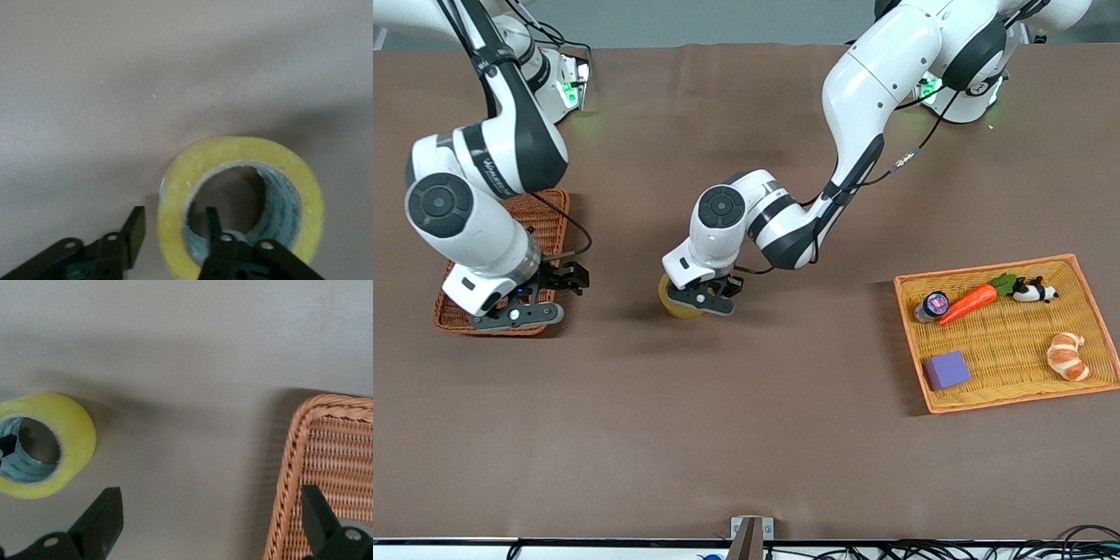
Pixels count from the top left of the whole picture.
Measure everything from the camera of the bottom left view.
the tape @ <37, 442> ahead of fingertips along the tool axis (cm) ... 17
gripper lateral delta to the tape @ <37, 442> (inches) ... left 8
